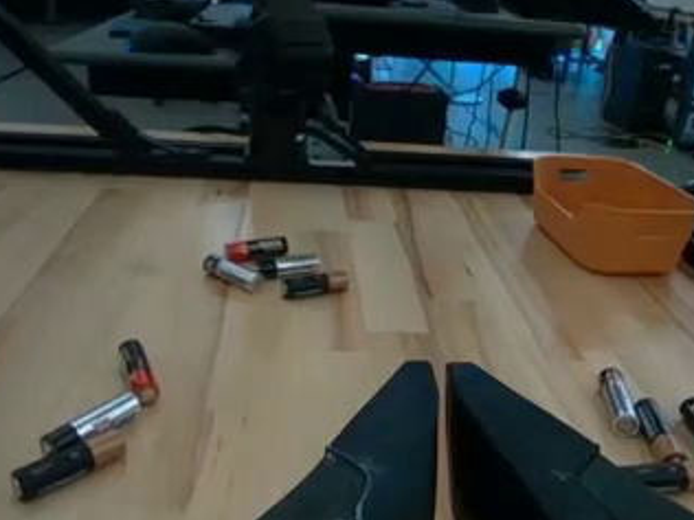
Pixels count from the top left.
(1) Between the point at (681, 457) and the orange bin at (616, 216), which is further from where the shot was taken?
A. the point at (681, 457)
B. the orange bin at (616, 216)
Solution: B
(2) Between the point at (334, 229) and the orange bin at (616, 216), what's the distance?
A. 107.1 centimetres
B. 229.8 centimetres
C. 23.2 centimetres
D. 49.9 centimetres
Solution: C
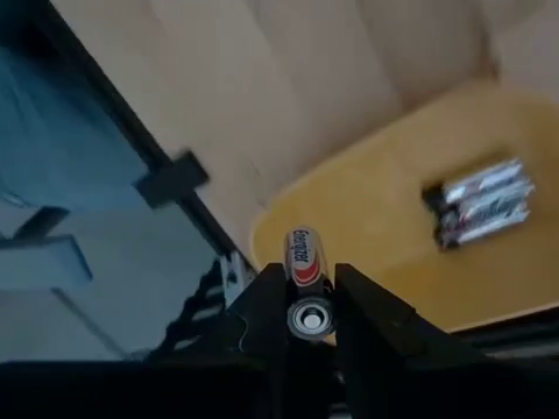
(3) Between the point at (213, 100) and the point at (97, 292), which is further from where the shot was taken?
A. the point at (213, 100)
B. the point at (97, 292)
Solution: B
(4) Between the point at (318, 169) and the point at (545, 212), what's the distance?
A. 6.0 centimetres
B. 12.2 centimetres
C. 25.0 centimetres
D. 2.9 centimetres
Solution: B
